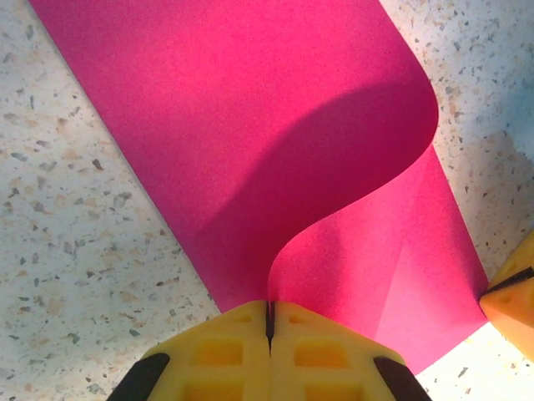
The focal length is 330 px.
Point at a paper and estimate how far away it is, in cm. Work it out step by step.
Position in the image: (273, 123)
Endpoints: (167, 221), (419, 65)
Size in the image = √((419 - 167)² + (221 - 65)²) = 296 px
Physical size ≈ 10.1 cm
Depth = focal length × physical size / size in the image = 330 × 10.1 / 296 = 11.3 cm
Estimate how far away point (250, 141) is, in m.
0.104
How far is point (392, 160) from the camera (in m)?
0.116
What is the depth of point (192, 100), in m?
0.098
